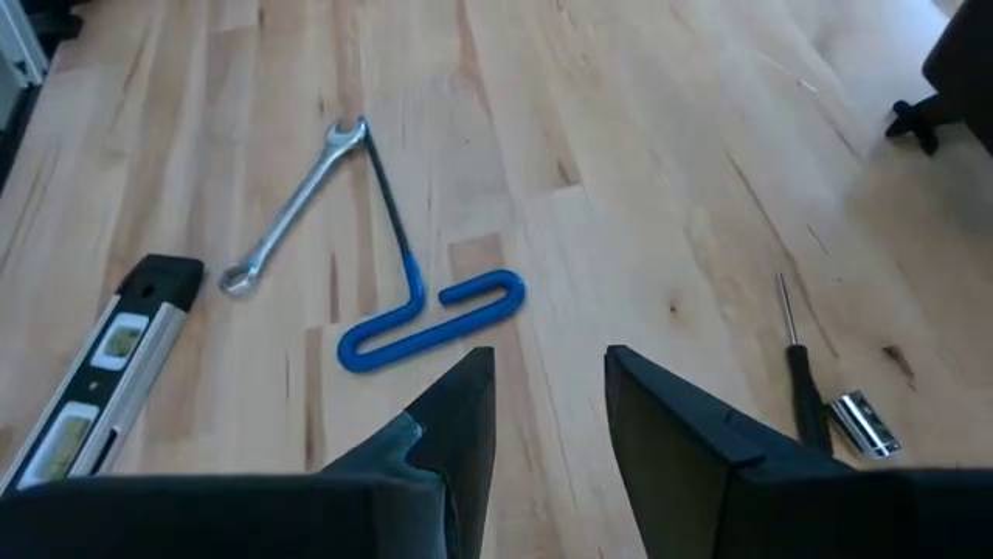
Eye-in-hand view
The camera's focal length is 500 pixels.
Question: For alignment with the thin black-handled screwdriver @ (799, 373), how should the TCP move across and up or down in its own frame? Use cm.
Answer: Go 12.7 centimeters right and 6.7 centimeters down.

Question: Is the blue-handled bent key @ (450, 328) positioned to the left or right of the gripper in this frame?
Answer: I'd say left.

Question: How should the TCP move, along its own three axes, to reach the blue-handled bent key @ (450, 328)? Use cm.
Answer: It's 4.0 centimeters left, 6.0 centimeters down and 14.3 centimeters forward.

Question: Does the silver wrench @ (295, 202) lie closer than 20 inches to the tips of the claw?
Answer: Yes.

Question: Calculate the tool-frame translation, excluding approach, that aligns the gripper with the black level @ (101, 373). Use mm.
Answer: Aligning the claw with the black level @ (101, 373) in gripper coordinates takes 230 millimeters left and 85 millimeters down.

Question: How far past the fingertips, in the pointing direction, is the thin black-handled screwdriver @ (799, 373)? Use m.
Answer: 0.110 meters along the approach axis.

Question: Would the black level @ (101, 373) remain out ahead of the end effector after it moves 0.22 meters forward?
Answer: No.

